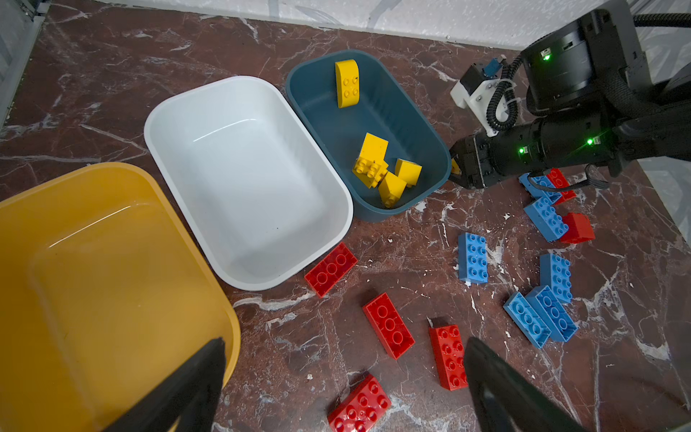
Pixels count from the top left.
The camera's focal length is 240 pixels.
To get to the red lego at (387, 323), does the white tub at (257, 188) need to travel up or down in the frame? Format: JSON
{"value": "down"}

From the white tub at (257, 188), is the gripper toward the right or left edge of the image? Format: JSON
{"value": "right"}

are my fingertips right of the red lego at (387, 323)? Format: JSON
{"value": false}

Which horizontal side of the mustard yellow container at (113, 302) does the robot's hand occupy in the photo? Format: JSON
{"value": "right"}

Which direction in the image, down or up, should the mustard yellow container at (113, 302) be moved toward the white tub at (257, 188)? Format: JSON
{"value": "up"}

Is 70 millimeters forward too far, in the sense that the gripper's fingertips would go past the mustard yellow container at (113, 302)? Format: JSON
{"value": false}

